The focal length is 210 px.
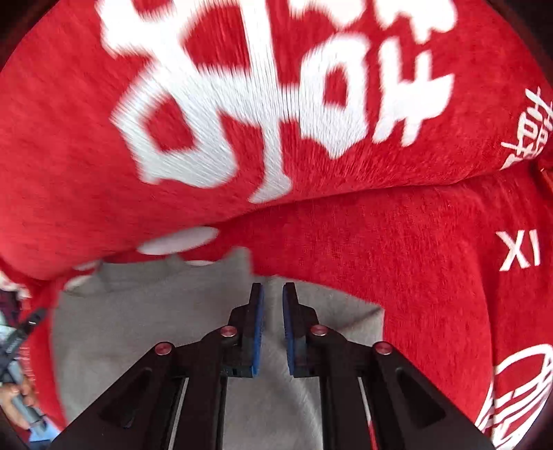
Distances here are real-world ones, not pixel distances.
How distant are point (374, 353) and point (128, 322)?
0.226 meters

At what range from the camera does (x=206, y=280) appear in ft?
0.576

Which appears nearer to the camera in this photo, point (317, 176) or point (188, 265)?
point (317, 176)

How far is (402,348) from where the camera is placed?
0.129m

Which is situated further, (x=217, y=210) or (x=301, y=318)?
(x=217, y=210)

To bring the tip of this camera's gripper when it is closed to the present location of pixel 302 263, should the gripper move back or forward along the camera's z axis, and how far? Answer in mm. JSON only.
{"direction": "forward", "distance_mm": 42}

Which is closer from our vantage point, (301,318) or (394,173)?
(301,318)

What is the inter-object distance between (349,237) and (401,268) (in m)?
0.053

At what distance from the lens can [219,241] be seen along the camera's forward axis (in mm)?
195

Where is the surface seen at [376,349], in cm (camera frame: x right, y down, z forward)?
(4.0, 4.3, 6.5)

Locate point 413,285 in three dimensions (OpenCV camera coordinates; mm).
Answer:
(120, 41, 145)

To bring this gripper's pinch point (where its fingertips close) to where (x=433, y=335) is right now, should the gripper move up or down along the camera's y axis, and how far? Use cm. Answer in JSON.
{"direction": "down", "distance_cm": 4.8}

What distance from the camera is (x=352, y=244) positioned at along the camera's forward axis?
16.8cm

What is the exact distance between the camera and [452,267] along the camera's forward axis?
141 millimetres

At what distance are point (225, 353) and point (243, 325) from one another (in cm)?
1.9

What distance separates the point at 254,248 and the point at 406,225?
13.9 cm

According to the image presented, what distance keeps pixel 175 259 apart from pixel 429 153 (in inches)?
9.17

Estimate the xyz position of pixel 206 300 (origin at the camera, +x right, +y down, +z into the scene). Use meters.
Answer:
(-0.054, 0.055, 0.169)

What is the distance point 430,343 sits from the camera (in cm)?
12.3

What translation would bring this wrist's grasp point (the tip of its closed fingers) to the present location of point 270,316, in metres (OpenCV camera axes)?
(-0.001, 0.024, 0.022)

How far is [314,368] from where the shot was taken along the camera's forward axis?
0.068 meters

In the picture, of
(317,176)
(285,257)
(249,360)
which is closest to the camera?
(249,360)

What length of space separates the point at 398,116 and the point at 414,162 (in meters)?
0.048

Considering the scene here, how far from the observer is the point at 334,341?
0.239ft

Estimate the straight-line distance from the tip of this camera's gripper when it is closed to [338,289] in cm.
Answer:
6.0

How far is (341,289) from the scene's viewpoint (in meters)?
0.158

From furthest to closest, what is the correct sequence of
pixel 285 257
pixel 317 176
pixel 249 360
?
pixel 285 257
pixel 317 176
pixel 249 360
